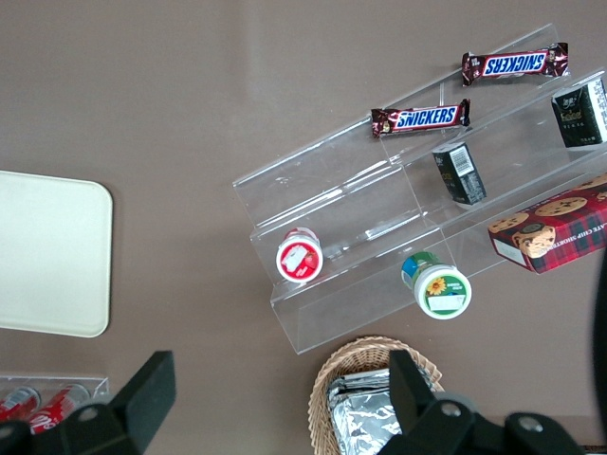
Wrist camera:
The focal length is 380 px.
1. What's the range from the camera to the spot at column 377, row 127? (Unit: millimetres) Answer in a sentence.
The spot at column 377, row 127 lies at roughly 506 millimetres from the camera.
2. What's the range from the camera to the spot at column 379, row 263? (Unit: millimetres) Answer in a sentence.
The spot at column 379, row 263 lies at roughly 567 millimetres from the camera.
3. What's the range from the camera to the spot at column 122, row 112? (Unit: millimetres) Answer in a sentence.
The spot at column 122, row 112 lies at roughly 550 millimetres from the camera.
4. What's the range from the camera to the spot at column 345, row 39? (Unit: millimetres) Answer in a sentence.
The spot at column 345, row 39 lies at roughly 526 millimetres from the camera.
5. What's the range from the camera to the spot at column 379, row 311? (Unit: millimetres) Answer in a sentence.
The spot at column 379, row 311 lies at roughly 495 millimetres from the camera.
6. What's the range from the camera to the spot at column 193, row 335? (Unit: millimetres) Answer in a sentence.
The spot at column 193, row 335 lies at roughly 606 millimetres from the camera.
